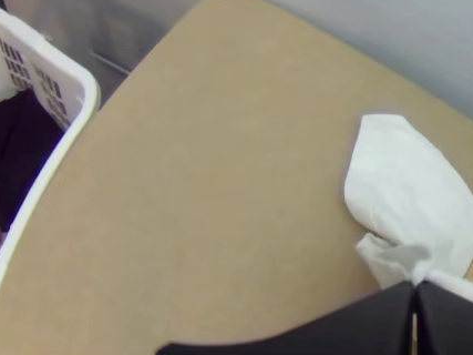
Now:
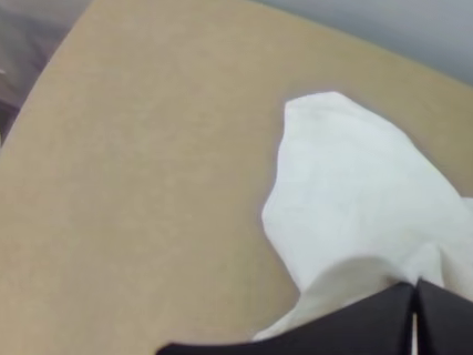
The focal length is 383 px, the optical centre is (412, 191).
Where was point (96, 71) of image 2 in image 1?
[202, 63]
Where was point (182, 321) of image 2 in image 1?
[262, 263]
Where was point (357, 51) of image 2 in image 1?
[406, 90]
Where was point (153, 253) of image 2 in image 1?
[245, 210]
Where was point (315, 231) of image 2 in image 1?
[373, 211]
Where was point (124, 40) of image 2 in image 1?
[227, 43]
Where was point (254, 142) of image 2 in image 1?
[330, 143]
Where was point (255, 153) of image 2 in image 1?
[330, 151]
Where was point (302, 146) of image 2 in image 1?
[368, 152]
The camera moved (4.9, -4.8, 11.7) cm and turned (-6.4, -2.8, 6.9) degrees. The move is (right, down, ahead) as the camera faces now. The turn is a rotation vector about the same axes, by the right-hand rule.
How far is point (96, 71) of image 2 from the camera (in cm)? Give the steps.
Match in image 1: (202, 63)
Lens distortion: too large to triangulate
Estimated depth ≈ 24.6 cm
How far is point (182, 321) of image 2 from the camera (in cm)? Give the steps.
Match in image 1: (262, 263)
Lens distortion: too large to triangulate
Estimated depth ≈ 22.8 cm
